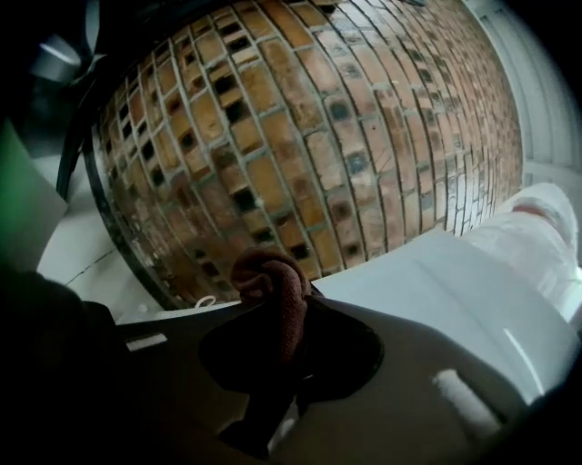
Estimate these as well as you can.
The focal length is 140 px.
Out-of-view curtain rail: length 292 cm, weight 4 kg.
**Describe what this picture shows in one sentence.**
A wide-angle view from a gripper shows a bunched reddish-brown cloth in front of a white surface, with a brick-patterned wall behind and a clear plastic item on the right.

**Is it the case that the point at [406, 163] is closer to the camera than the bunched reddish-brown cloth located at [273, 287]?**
no

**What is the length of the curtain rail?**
The curtain rail is 292 cm long.

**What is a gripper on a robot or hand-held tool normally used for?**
It is used to grasp, hold and move objects.

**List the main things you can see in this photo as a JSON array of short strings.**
["brick-patterned wall", "reddish-brown cloth", "dark gripper", "white surface", "clear plastic item"]

